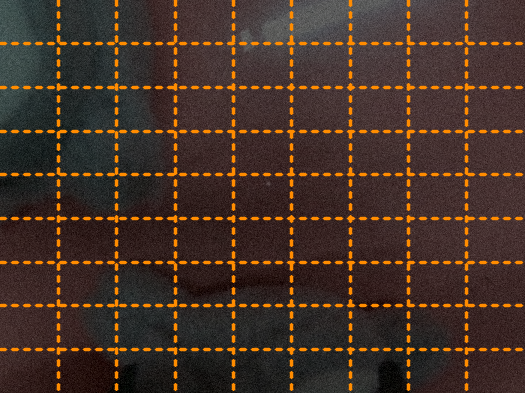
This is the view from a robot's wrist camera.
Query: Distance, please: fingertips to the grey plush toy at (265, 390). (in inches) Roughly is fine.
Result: ~1 inch.
